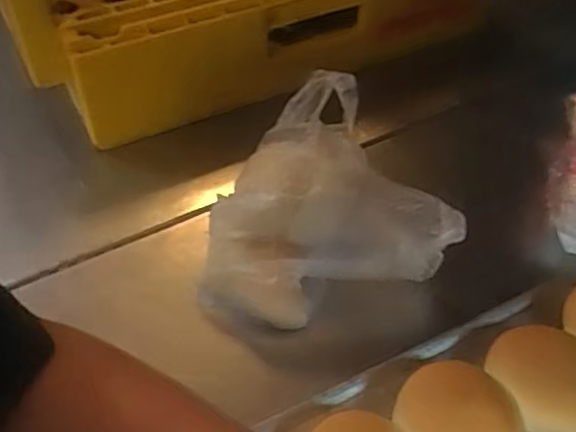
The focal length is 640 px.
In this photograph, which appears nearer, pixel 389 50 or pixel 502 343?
pixel 502 343

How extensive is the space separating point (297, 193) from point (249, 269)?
7.1 cm

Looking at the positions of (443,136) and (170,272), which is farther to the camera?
(443,136)

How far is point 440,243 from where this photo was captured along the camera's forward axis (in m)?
0.496

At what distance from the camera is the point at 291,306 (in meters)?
0.512

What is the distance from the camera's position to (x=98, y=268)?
562mm

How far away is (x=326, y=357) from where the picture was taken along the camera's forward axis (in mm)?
579

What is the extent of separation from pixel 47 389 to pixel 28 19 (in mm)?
370

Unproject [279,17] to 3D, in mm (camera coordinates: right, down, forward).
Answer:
(-8, -195, 627)

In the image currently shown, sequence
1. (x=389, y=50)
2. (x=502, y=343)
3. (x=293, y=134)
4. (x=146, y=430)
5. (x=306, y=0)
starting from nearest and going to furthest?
(x=146, y=430) < (x=502, y=343) < (x=293, y=134) < (x=306, y=0) < (x=389, y=50)

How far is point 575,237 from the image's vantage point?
56.3 cm

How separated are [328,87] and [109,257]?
0.242 m

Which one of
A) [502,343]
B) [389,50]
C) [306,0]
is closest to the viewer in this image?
[502,343]

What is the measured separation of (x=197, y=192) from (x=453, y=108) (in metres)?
0.298

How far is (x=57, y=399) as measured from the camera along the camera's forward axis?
0.833 feet

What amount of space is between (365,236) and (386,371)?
10.9 centimetres

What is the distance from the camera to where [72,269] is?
55.9cm

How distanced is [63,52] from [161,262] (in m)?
0.193

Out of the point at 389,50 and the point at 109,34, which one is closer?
the point at 109,34

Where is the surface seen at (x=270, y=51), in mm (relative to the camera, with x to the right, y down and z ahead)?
(-17, -162, 628)

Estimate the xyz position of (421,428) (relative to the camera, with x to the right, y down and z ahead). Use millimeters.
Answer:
(95, 152, 449)

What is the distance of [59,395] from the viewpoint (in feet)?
0.836

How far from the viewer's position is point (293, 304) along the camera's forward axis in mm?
513
